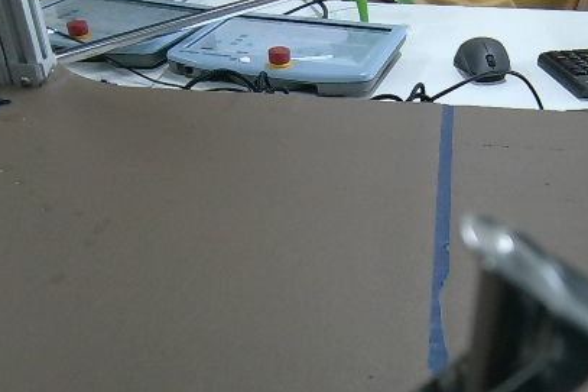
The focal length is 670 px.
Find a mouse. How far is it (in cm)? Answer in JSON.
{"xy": [483, 57], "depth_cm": 93.4}
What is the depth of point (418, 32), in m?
1.090
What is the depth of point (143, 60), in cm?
94.0
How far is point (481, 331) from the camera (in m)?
0.152
